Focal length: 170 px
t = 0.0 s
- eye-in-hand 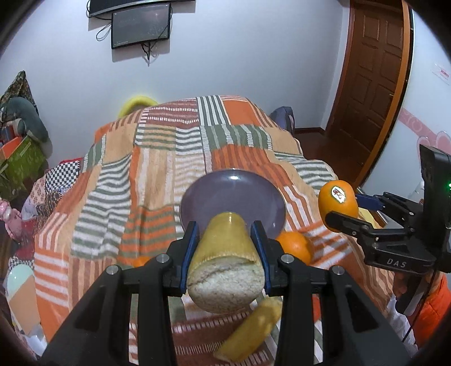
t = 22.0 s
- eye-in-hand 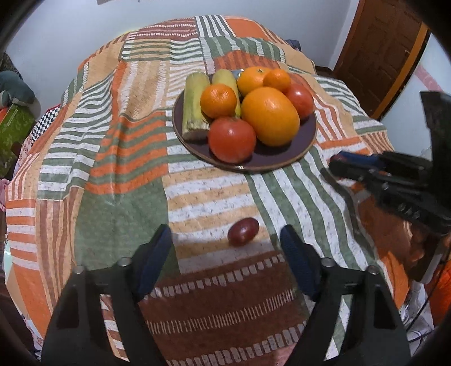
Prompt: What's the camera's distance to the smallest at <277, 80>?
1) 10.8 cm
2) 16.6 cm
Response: 2)

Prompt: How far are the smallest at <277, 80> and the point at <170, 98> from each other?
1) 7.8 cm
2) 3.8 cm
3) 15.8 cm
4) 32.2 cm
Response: 3)

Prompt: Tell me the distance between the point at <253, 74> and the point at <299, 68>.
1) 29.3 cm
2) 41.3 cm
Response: 1)

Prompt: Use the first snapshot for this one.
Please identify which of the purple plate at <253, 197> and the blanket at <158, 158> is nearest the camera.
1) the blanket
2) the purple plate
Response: 2)

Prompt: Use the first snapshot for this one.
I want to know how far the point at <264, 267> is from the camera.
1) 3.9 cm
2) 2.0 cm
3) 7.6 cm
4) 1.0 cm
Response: 3)

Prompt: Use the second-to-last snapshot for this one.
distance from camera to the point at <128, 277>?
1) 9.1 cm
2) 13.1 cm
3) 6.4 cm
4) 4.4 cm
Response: 3)

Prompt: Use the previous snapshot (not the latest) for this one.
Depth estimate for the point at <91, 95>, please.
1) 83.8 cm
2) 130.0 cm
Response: 1)

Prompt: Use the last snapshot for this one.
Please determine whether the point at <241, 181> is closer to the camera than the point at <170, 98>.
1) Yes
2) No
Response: 1)

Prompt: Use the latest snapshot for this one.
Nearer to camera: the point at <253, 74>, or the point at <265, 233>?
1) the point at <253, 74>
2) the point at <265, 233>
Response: 2)

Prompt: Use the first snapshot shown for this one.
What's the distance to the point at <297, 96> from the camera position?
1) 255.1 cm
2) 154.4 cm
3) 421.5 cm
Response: 2)

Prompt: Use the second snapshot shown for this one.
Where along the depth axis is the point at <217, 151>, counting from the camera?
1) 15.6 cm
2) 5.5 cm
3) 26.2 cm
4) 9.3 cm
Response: 1)

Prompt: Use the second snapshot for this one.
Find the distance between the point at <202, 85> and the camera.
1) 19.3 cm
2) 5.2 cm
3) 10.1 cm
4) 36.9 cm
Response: 1)

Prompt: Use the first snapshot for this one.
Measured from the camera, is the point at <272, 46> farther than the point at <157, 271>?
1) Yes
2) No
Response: 1)

